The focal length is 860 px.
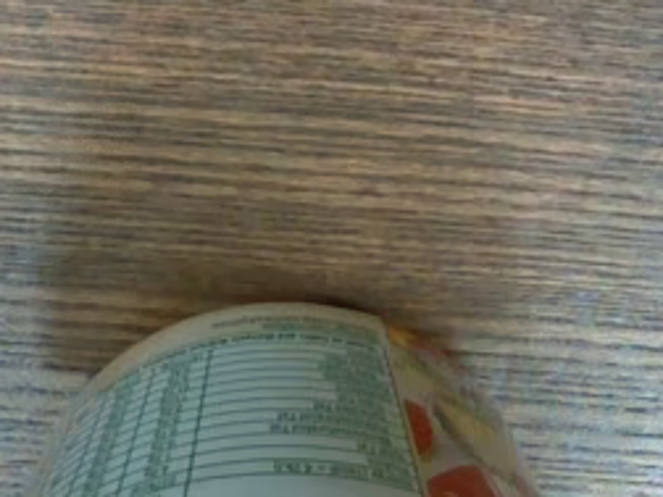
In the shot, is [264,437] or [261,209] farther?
[261,209]

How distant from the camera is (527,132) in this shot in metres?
0.107

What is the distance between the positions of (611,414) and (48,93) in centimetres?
8.8

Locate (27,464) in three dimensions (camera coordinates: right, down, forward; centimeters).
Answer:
(-4.4, 3.1, 12.1)

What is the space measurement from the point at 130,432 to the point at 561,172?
0.062 m

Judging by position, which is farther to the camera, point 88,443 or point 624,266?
point 624,266

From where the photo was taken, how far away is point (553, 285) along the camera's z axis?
0.377 ft

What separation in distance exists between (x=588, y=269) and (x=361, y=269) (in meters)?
0.030

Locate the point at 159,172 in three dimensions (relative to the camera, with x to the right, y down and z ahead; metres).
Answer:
(-0.022, -0.010, 0.107)

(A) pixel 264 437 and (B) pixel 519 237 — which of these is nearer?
(A) pixel 264 437

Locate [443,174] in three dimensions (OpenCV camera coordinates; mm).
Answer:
(14, -9, 109)

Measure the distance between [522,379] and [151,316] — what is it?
0.052m

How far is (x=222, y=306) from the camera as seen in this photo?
4.47 inches

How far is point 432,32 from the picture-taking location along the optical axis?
102 millimetres

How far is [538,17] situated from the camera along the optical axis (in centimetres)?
10.2

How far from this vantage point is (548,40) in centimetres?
10.4

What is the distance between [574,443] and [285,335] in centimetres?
5.1

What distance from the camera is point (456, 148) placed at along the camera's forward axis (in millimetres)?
108

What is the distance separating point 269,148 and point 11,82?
1.27 inches

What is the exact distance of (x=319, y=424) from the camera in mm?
81

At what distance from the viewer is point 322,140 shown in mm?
106
